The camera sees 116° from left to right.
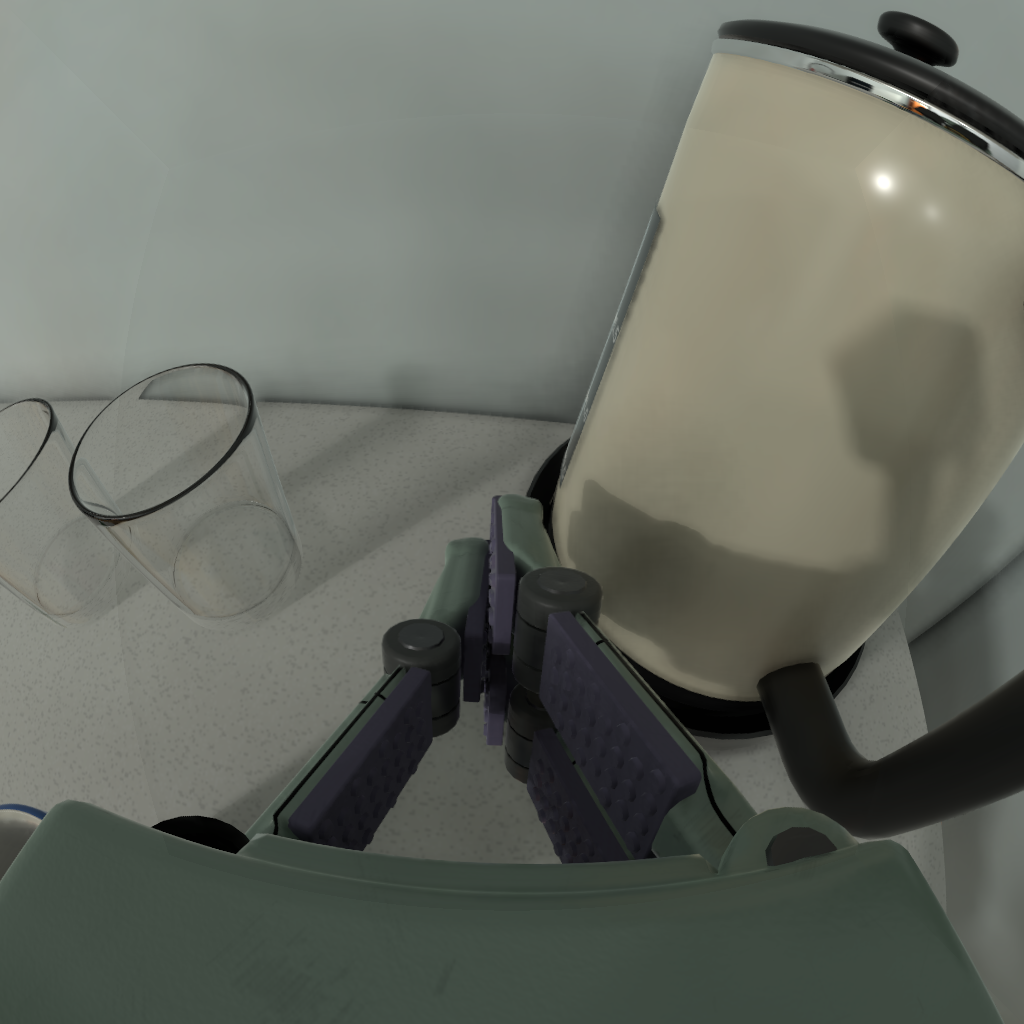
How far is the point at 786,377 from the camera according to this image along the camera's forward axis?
0.296 ft

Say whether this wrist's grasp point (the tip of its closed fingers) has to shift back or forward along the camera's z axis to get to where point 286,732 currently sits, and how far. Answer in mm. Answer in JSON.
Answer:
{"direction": "forward", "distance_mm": 49}

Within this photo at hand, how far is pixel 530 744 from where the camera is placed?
92 mm

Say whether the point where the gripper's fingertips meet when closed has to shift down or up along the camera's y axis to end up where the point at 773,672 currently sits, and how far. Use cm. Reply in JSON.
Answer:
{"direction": "down", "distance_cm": 3.2}

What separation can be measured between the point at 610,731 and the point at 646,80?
0.723ft

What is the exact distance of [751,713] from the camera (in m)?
0.18

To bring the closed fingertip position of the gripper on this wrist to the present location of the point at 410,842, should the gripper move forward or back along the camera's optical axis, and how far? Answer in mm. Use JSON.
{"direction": "forward", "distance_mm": 28}

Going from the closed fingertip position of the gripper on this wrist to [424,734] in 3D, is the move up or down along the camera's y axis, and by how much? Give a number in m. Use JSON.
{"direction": "down", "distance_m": 0.019}

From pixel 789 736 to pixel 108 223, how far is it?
0.39 metres

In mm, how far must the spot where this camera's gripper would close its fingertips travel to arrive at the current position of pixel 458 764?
91

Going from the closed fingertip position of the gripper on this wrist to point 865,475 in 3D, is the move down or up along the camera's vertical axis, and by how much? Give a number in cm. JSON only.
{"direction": "up", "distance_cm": 2.9}

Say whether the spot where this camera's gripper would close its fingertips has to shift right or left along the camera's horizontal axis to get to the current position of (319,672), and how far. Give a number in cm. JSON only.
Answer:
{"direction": "left", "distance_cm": 7.5}

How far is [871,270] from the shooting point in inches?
2.65

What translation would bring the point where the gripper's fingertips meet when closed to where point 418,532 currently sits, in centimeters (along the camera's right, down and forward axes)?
(-3.9, -1.1, 11.4)

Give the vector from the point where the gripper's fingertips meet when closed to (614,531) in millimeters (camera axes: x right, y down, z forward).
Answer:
(37, -15, 26)

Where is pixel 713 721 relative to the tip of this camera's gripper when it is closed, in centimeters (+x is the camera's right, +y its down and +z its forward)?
(8.4, 6.0, 4.6)

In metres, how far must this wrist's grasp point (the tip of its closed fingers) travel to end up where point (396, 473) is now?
0.15

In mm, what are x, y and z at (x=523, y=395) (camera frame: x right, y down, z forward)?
(7, -67, 285)

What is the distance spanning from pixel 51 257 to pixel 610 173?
335mm

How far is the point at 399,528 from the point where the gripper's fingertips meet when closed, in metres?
0.12
